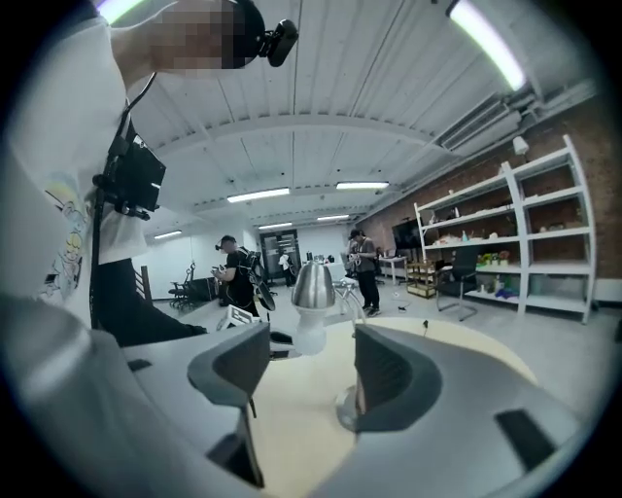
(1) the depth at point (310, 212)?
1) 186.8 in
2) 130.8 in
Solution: 1
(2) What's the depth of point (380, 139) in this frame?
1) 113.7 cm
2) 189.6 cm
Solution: 2
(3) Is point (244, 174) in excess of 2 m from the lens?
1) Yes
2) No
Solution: 1
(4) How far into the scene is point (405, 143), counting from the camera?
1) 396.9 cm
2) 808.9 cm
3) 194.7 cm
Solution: 3
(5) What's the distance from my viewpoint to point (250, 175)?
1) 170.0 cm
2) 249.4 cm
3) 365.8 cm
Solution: 2
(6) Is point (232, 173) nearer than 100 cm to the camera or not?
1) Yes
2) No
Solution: 2
